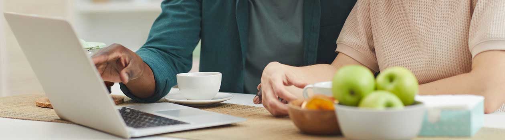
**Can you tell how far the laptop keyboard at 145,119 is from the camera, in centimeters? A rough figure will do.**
164 cm

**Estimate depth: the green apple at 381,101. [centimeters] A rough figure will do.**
131 cm

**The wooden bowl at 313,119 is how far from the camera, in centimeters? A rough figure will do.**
144 cm

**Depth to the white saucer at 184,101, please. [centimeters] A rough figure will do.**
191 cm

